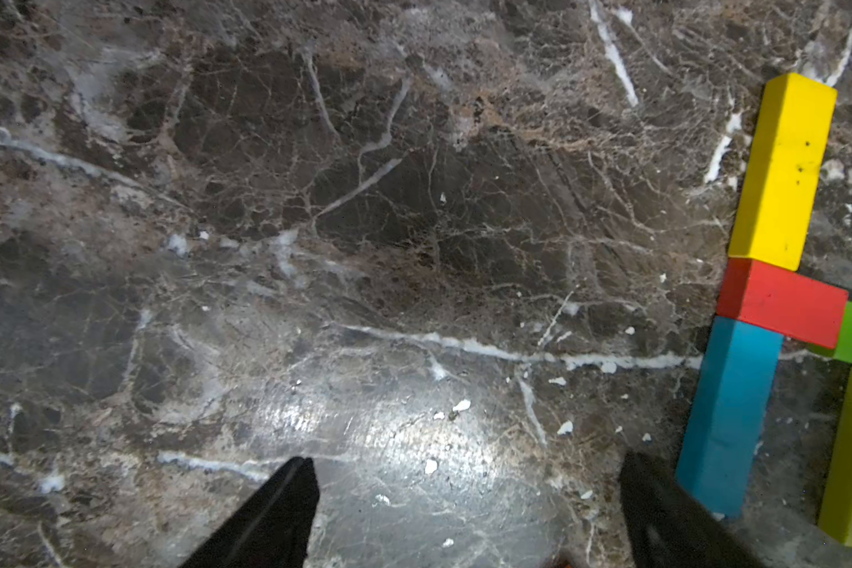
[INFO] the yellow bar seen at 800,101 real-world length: 8.9 cm.
